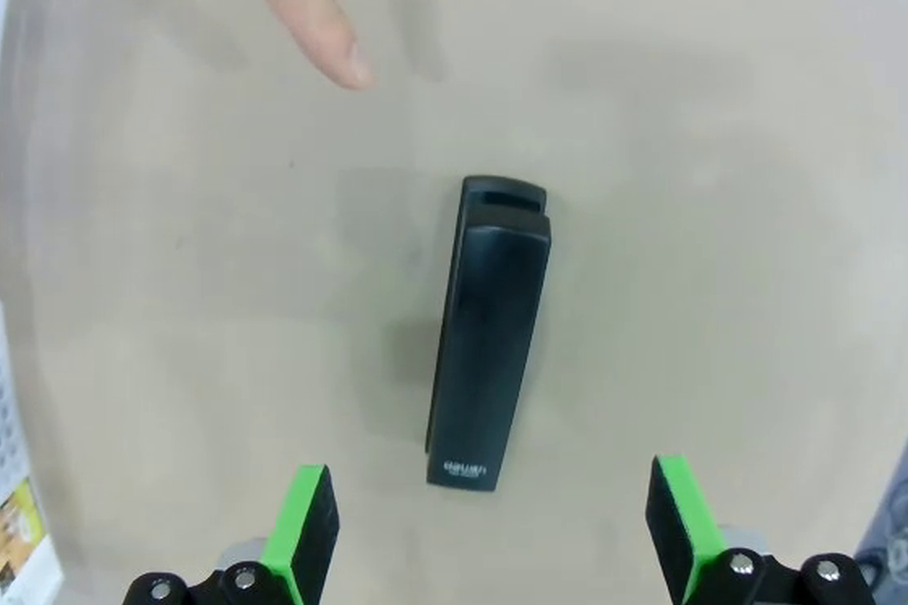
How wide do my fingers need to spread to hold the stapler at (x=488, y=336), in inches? 1.2
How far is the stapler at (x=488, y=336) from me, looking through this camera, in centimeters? 18.9
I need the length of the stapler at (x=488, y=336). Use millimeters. 120
